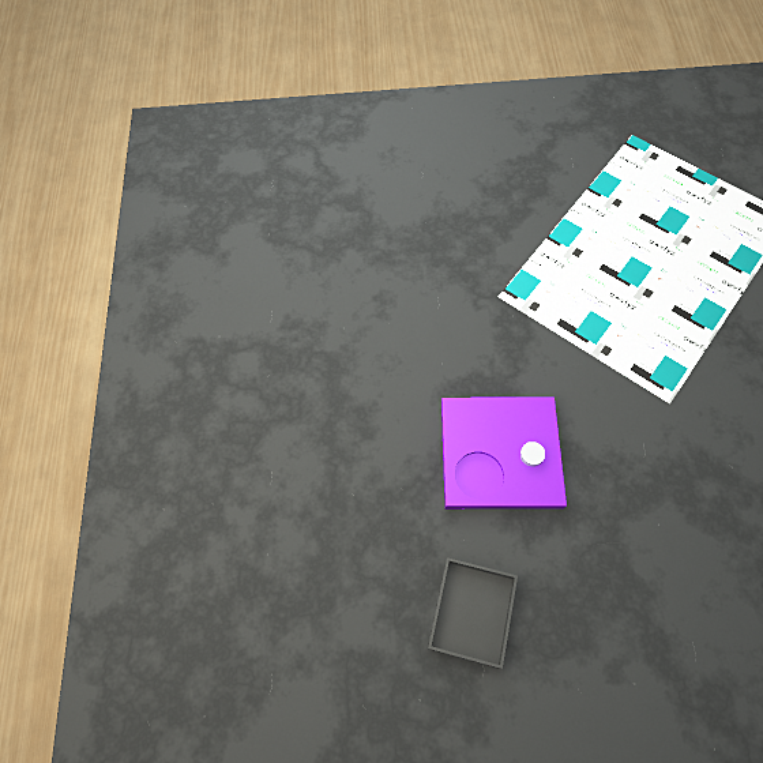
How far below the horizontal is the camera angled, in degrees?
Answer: 66 degrees.
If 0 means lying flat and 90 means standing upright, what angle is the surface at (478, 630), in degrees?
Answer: 0 degrees.
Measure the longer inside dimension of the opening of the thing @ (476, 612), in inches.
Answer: 2.9 in.
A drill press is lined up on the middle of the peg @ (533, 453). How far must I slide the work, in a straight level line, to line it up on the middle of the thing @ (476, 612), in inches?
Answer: 6.2 in.
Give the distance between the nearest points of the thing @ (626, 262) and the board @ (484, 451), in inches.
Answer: 2.8 in.
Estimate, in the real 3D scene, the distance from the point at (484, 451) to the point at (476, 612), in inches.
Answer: 5.8 in.
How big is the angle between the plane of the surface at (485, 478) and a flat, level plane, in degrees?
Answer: 0 degrees.
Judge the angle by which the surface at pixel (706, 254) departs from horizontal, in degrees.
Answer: 0 degrees.
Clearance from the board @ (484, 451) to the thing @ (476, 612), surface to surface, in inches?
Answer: 1.9 in.
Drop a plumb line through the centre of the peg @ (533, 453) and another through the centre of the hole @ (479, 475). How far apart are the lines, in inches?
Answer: 2.2 in.
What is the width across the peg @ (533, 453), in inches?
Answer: 0.9 in.
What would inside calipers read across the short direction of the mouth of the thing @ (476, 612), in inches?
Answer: 2.4 in.
